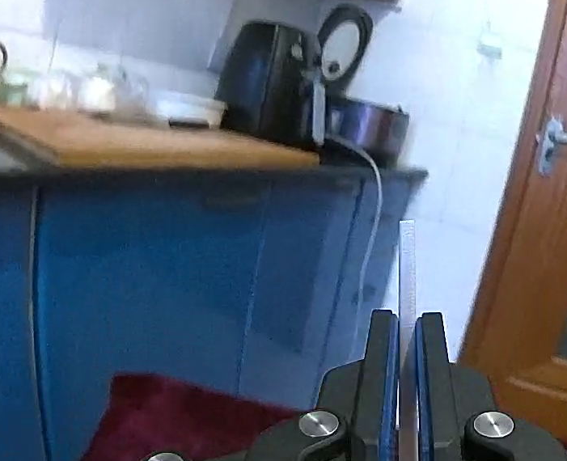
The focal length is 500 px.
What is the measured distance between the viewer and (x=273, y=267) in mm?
1004

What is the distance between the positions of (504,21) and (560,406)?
1238 millimetres

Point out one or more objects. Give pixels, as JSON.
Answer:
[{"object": "white chopstick", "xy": [406, 281]}]

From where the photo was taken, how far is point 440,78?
1.470 meters

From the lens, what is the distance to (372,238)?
1.381 meters

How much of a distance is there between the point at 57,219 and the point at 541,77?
1.321 m

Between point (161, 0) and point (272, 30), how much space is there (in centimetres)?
30.4

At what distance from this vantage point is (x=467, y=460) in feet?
0.241

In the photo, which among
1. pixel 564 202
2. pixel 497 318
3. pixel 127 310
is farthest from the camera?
pixel 497 318

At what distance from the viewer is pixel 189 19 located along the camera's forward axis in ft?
4.024

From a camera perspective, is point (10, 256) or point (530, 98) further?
point (530, 98)

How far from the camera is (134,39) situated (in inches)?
44.03

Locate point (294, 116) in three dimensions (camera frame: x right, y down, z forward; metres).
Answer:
(0.023, -0.271, 1.185)

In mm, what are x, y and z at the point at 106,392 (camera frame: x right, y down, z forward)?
(-279, 242, 702)

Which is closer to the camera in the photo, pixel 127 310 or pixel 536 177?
pixel 127 310

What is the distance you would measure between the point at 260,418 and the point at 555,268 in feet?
3.825

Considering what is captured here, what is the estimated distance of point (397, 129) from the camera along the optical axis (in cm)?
141.5

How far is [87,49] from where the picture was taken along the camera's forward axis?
1.025 meters
